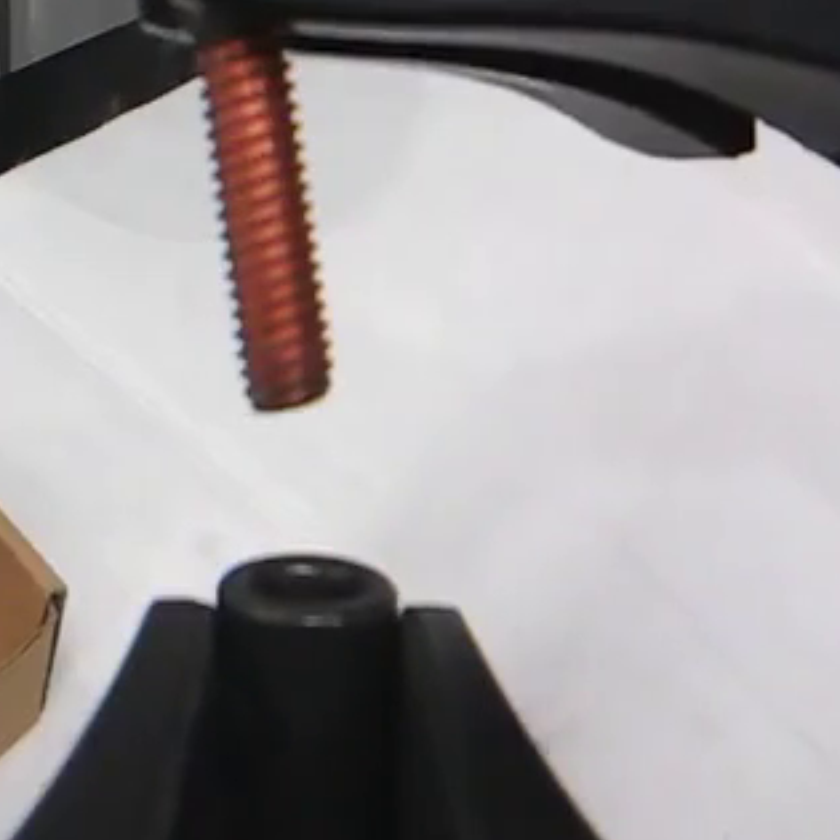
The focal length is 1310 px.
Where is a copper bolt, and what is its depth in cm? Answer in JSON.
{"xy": [252, 110], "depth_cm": 11.7}
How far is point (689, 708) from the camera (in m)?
0.408
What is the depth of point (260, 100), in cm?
11.7
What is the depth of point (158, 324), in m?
0.496
